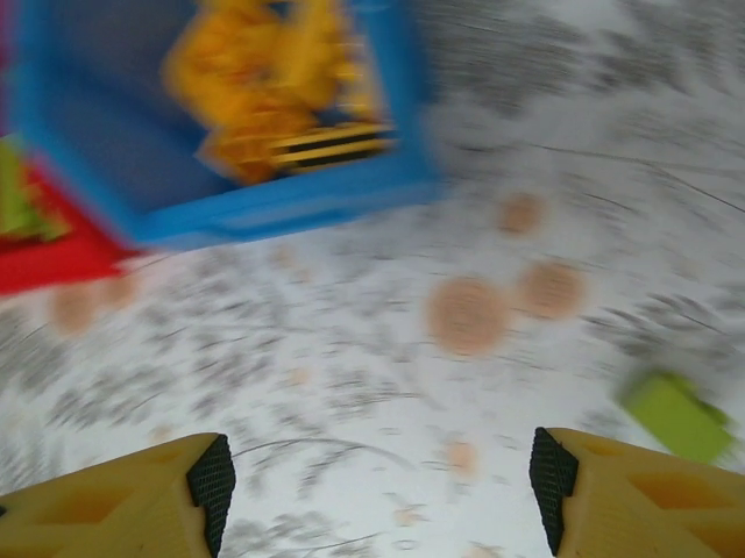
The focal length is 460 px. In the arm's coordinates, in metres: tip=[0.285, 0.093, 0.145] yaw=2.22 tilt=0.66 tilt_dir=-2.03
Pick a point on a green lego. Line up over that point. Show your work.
Green lego: at (687, 424)
Going straight down, the gripper lands at: (470, 390)
Gap right in the image ≈ 0.081 m
Gap up in the image ≈ -0.009 m
Image right, in the arm's axes = (cos(yaw), sin(yaw)) = (cos(2.22), sin(2.22)) = (-0.605, 0.797)
Image up, in the arm's axes = (-sin(yaw), cos(yaw)) = (-0.797, -0.605)
Move = gap right × image right + gap up × image up = 0.081 × (-0.605, 0.797) + (-0.009) × (-0.797, -0.605) = (-0.042, 0.070) m
Target = tip + move = (0.285, 0.093) + (-0.042, 0.070) = (0.243, 0.163) m
Length of the move = √((-0.042)² + 0.070²) = 0.082 m
Lined up already (within 0.02 m)? 0.082 ≥ 0.02, so no
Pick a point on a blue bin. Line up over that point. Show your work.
Blue bin: at (91, 107)
Going straight down, the gripper lands at: (470, 390)
Gap right in the image ≈ -0.151 m
Gap up in the image ≈ 0.130 m
Image right, in the arm's axes = (cos(yaw), sin(yaw)) = (cos(2.22), sin(2.22)) = (-0.605, 0.797)
Image up, in the arm's axes = (-sin(yaw), cos(yaw)) = (-0.797, -0.605)
Move = gap right × image right + gap up × image up = -0.151 × (-0.605, 0.797) + 0.130 × (-0.797, -0.605) = (-0.012, -0.199) m
Target = tip + move = (0.285, 0.093) + (-0.012, -0.199) = (0.273, -0.106) m
Length of the move = √((-0.012)² + (-0.199)²) = 0.199 m
Lined up already (within 0.02 m)? 0.199 ≥ 0.02, so no
